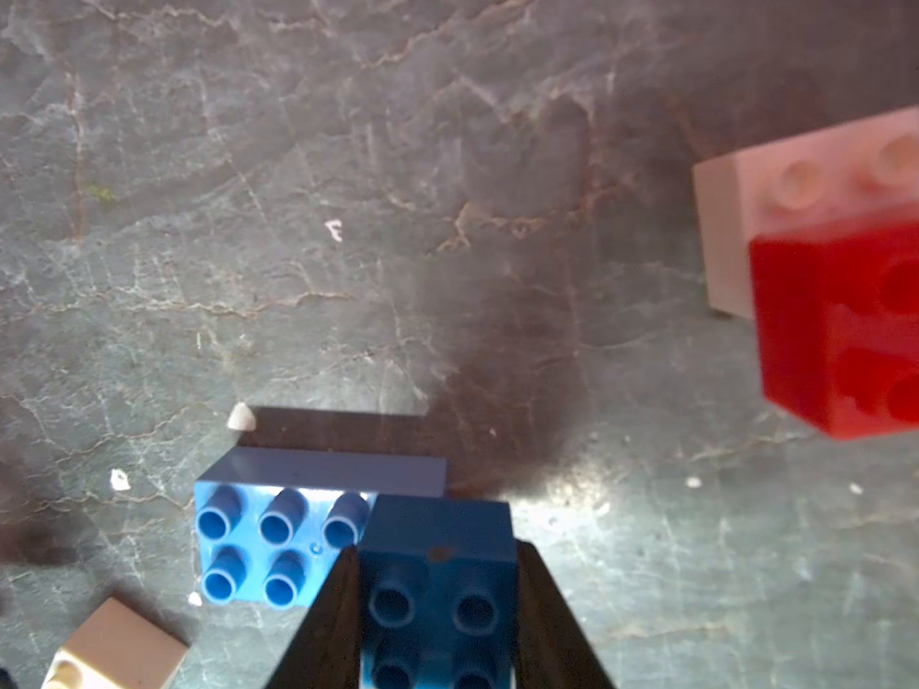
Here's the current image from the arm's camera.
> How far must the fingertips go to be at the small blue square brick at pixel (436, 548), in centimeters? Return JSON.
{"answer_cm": 1.1}
